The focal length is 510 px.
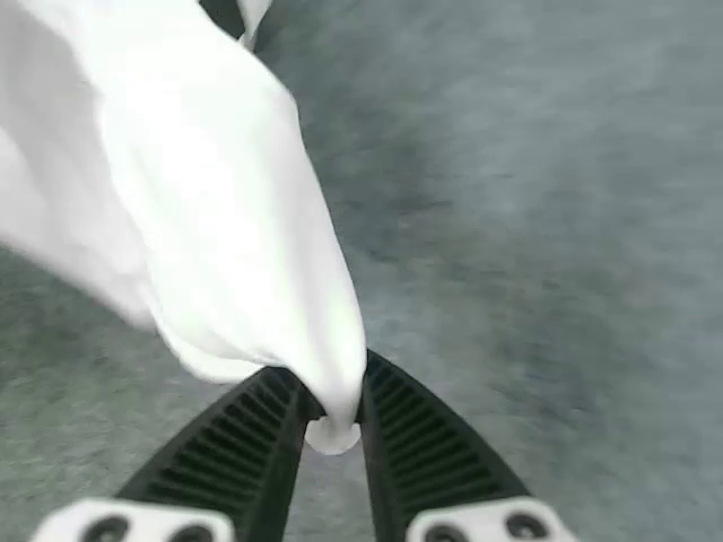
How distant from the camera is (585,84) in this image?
298 mm

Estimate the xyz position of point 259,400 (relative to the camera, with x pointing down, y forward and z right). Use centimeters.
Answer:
(2.7, 10.6, -2.0)

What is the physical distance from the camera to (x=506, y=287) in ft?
0.980

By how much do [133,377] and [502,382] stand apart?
204 millimetres

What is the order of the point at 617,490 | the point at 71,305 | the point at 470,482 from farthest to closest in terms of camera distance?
the point at 617,490 → the point at 71,305 → the point at 470,482

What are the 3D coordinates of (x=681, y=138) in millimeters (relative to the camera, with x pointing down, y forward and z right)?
(-78, 311, 196)

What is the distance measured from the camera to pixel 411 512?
80 mm

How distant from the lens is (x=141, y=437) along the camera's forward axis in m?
0.269

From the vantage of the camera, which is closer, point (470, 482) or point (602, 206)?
point (470, 482)

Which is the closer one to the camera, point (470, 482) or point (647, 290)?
point (470, 482)

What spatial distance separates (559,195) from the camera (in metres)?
0.300

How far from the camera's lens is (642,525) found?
1.079 feet

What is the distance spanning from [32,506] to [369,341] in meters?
0.193

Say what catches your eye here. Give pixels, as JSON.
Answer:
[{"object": "white shirt", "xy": [216, 216]}]

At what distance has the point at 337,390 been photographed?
0.119 metres

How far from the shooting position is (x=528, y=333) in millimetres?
304

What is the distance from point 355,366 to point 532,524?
0.056m

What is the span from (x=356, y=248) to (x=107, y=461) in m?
0.170
